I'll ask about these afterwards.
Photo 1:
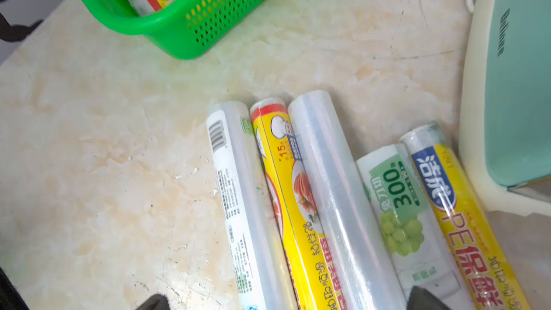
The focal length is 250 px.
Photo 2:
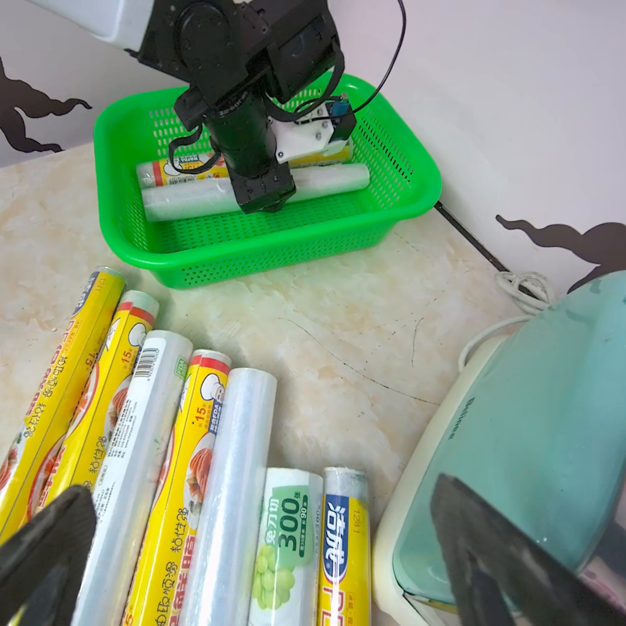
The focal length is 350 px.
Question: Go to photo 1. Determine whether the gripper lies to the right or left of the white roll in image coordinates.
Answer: left

